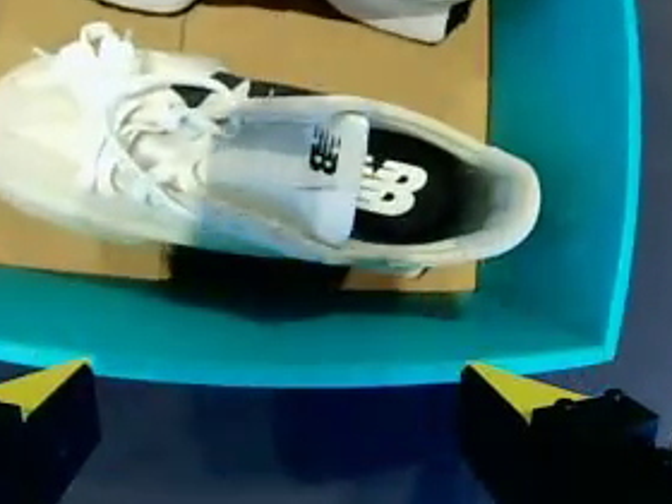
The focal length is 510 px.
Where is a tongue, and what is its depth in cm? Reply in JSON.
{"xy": [296, 171], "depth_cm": 19.9}
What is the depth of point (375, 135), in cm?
26.9
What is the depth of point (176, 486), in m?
0.303
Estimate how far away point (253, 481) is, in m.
0.311
